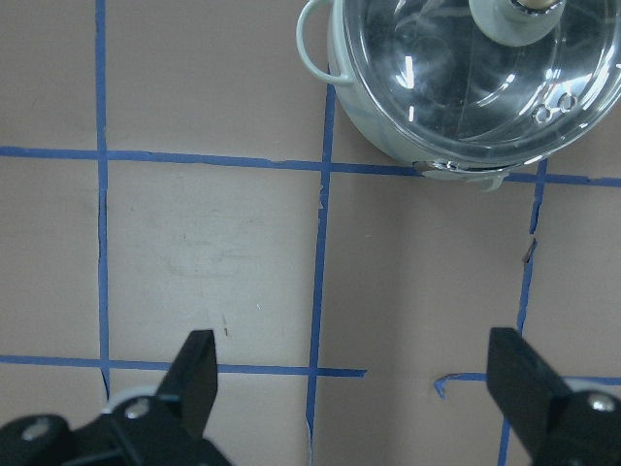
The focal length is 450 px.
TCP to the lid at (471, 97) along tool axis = 12.2 inches
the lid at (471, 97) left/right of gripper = Right
